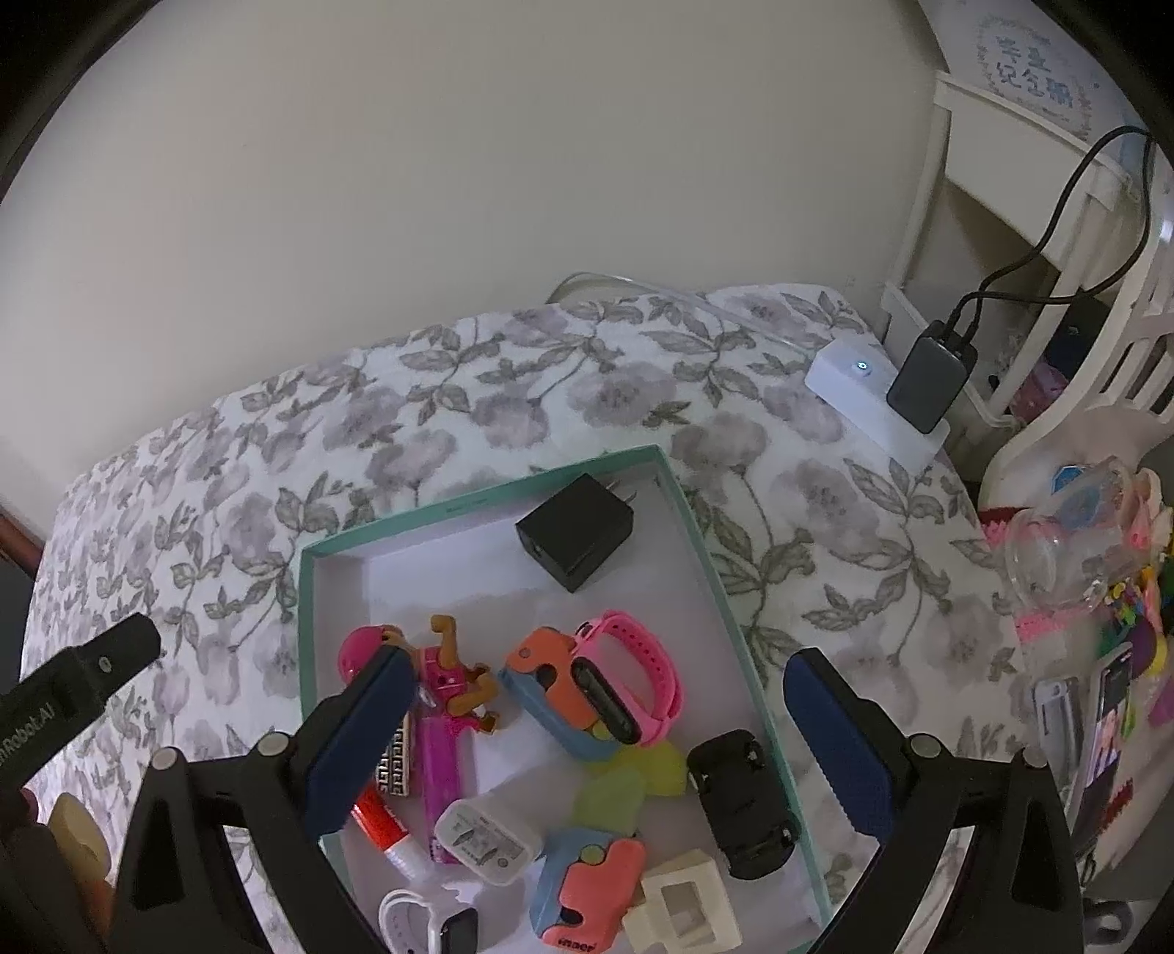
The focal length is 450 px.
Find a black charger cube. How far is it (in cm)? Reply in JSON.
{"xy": [577, 533], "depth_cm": 23.6}
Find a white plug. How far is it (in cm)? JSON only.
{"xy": [485, 845], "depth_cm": 14.9}
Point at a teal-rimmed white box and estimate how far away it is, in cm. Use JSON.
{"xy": [667, 550], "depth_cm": 25.6}
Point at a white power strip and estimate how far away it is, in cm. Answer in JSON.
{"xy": [874, 404], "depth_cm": 27.2}
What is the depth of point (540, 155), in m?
0.28
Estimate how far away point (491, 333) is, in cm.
36.9
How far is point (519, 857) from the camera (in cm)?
14.7
